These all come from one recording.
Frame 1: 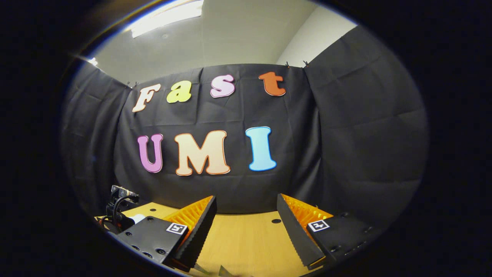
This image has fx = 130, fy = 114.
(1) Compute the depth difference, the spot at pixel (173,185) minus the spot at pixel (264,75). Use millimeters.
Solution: -194 millimeters
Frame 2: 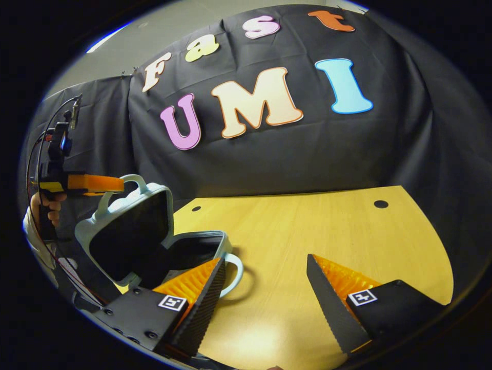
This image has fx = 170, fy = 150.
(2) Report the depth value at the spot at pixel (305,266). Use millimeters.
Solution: 331 millimeters
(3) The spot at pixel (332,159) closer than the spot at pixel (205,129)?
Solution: Yep
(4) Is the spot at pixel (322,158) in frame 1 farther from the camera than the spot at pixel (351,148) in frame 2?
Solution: Yep
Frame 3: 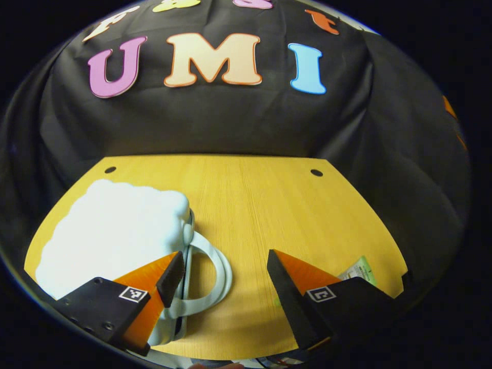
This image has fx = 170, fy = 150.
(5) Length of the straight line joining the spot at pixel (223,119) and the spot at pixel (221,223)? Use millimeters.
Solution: 416 millimeters
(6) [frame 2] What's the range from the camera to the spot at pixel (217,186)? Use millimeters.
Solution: 836 millimeters
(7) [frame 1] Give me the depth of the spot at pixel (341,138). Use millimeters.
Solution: 609 millimeters
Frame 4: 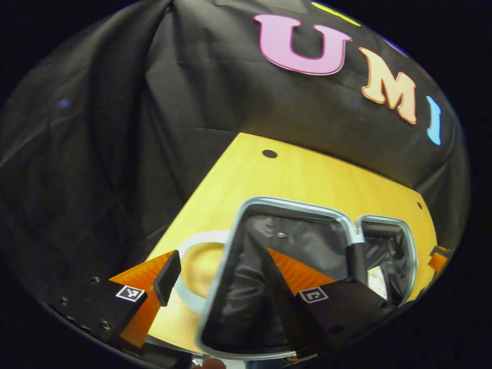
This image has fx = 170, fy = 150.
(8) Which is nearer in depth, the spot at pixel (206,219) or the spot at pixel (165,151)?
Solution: The spot at pixel (206,219)
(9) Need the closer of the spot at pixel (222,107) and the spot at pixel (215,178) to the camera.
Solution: The spot at pixel (215,178)
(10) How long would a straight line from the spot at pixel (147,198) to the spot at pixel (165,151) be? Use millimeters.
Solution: 247 millimeters
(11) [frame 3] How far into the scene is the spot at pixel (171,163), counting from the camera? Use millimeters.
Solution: 544 millimeters
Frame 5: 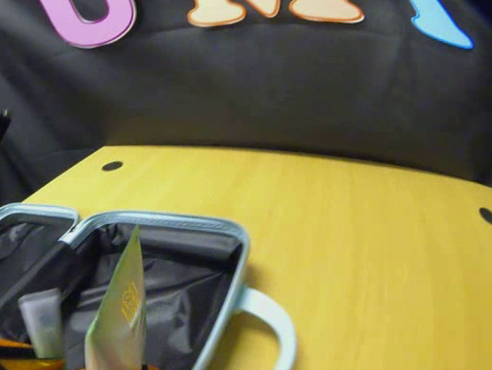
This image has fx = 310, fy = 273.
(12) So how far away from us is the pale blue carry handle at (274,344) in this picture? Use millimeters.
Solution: 293 millimeters
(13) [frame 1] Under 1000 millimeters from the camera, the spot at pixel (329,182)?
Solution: Yep
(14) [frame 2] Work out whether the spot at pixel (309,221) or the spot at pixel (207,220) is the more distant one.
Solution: The spot at pixel (207,220)
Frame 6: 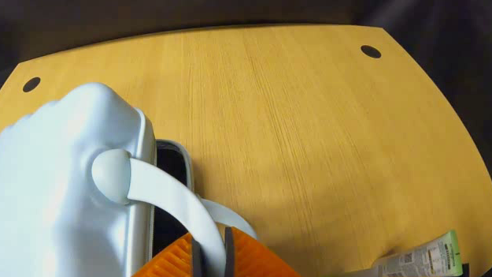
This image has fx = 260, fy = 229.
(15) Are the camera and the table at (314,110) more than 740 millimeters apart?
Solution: Nope
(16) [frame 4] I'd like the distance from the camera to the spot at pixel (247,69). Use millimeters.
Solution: 415 millimeters
